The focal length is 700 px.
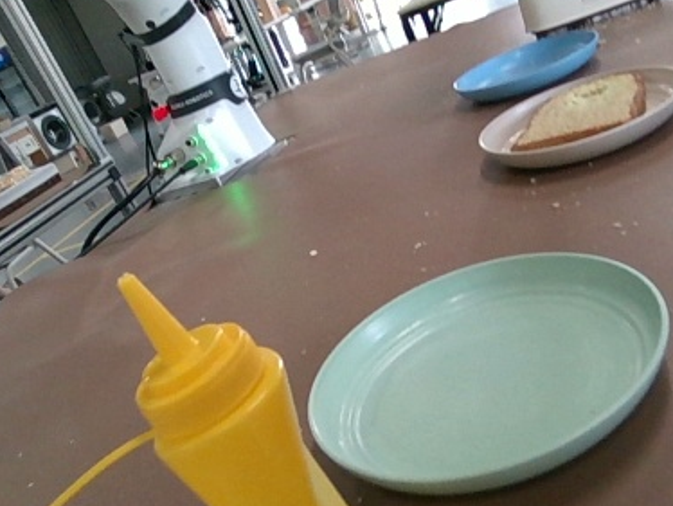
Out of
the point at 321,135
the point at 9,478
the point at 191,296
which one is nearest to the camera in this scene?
the point at 9,478

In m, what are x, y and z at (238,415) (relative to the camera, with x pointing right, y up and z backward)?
(-0.026, -0.044, -0.186)

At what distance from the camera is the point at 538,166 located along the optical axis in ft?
2.073

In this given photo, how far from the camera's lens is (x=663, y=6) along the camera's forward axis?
40.31 inches

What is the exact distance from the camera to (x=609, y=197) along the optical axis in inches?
21.02

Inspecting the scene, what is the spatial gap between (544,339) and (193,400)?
0.261m

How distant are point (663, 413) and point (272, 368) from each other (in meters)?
0.207

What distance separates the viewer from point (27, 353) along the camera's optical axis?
2.476 ft

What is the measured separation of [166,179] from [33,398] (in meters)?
0.594

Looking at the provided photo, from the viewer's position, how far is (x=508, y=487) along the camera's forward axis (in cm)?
31.0

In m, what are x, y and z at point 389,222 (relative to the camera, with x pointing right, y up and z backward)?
(0.052, 0.029, -0.677)

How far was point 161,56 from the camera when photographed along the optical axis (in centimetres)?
111.3

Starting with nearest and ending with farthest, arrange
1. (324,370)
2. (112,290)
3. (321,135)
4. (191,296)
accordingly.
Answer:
(324,370), (191,296), (112,290), (321,135)

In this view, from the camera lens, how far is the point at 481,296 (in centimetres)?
45.0

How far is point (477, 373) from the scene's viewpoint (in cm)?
39.1

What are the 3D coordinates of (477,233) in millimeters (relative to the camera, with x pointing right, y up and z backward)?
(117, 16, -575)

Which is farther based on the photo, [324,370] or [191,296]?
[191,296]

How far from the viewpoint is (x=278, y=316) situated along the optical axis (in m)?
0.588

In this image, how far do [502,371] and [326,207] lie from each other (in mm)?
442

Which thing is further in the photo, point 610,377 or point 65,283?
point 65,283

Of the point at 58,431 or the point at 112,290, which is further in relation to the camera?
the point at 112,290

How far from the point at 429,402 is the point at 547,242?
0.617ft

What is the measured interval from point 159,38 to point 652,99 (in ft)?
2.434
